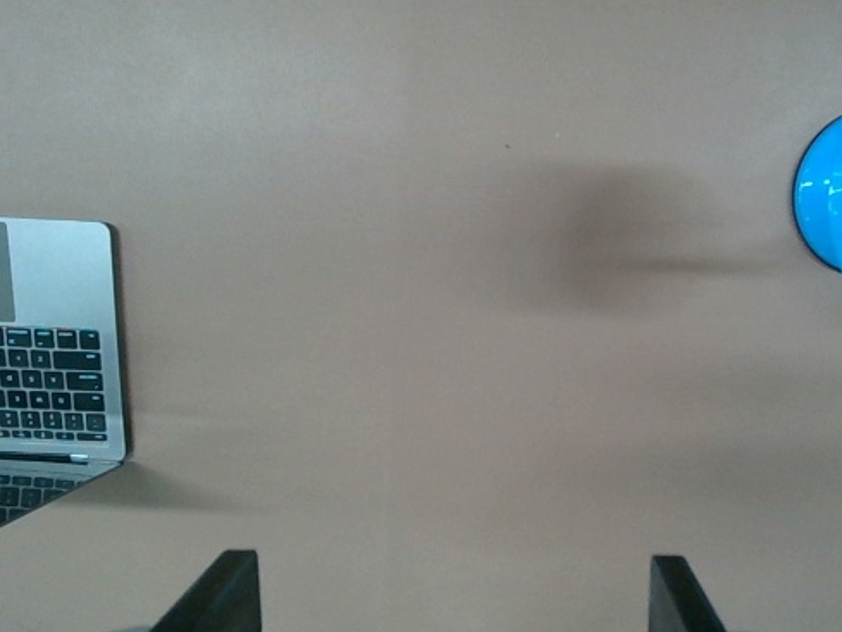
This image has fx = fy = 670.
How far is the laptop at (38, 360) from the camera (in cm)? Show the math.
Physical span ≈ 23.5 cm
Endpoints: (38, 219), (38, 507)
Span in the image = 507 - 219 = 288 px
Depth = focal length × physical span / span in the image = 670 × 23.5 / 288 = 54.7 cm
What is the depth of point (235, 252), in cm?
56.2
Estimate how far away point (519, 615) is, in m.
0.63
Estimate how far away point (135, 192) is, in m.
0.55
